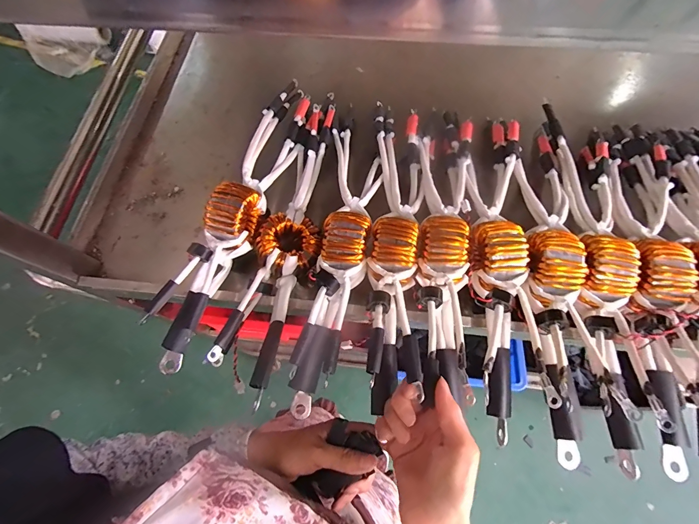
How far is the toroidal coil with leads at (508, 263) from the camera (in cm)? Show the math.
Opposite edges: (470, 160), (502, 447)
Physical span ≈ 33.1 cm
Apparent span = sqrt((502 - 470)^2 + (447 - 160)^2) = 289 px
Focal length ≈ 340 px
Distance from the camera = focal length * physical span / apparent span = 340 * 33.1 / 289 = 38.9 cm
